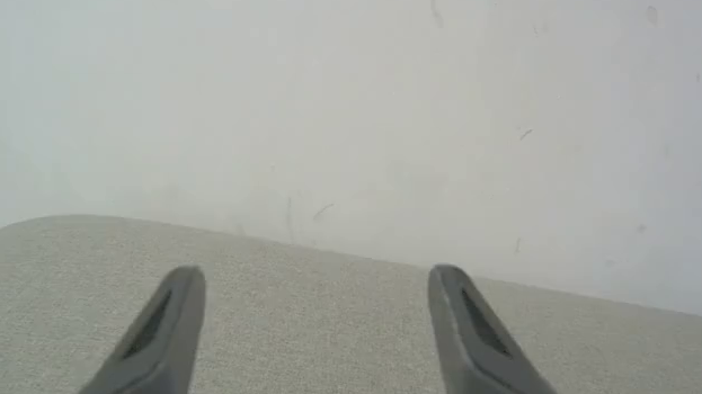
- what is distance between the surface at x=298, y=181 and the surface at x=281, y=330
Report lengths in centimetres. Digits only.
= 27.9
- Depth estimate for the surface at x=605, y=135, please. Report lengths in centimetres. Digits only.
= 58.7
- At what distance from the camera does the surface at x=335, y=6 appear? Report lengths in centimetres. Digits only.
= 56.8
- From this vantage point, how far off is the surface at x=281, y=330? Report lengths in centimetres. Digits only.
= 38.4
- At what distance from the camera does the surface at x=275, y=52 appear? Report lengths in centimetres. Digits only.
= 59.0
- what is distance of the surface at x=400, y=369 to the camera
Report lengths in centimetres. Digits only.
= 35.8
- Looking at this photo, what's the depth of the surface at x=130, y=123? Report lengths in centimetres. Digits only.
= 63.4
